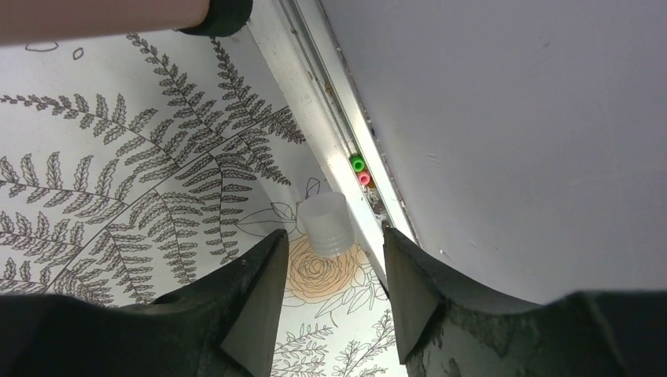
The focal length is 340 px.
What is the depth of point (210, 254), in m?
0.14
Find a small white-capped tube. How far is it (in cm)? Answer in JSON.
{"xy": [322, 208], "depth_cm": 13.7}
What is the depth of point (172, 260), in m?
0.14
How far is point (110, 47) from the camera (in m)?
0.11
